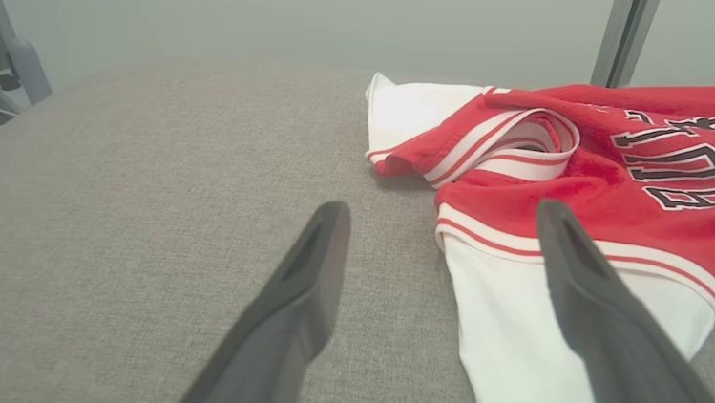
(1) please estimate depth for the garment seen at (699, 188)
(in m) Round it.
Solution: Approximately 0.27 meters.
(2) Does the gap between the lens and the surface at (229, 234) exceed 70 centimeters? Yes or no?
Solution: no
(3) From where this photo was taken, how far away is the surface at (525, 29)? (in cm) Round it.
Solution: Estimated at 68 centimeters.
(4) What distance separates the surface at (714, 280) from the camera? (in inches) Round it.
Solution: Roughly 8 inches.
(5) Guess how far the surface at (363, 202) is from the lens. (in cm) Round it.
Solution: I'd say 29 centimeters.
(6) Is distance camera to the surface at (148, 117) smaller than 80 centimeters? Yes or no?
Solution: yes
